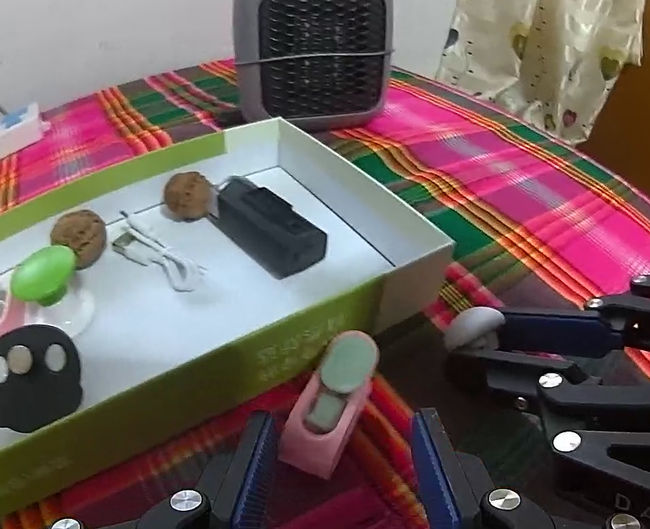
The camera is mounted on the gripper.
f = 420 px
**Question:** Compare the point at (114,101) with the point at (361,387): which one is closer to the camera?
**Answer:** point at (361,387)

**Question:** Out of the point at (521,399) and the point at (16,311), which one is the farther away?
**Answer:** point at (16,311)

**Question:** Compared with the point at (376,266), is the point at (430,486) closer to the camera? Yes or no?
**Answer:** Yes

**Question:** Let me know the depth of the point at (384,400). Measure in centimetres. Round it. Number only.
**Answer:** 15

